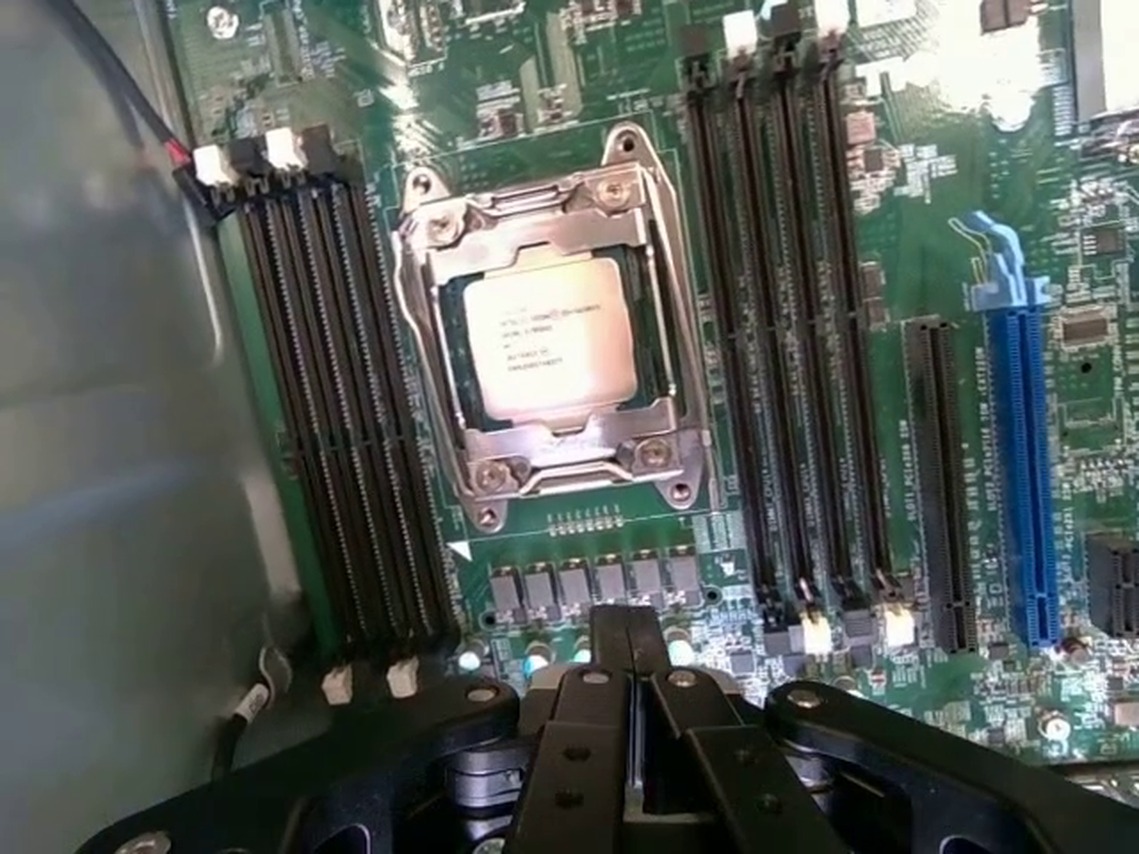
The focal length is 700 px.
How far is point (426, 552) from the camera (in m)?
0.207
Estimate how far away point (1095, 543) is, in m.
0.182
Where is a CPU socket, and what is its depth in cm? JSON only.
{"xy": [547, 338], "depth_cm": 18.7}
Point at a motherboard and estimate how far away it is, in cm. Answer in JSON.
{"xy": [892, 233], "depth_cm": 17.9}
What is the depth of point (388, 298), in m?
0.197
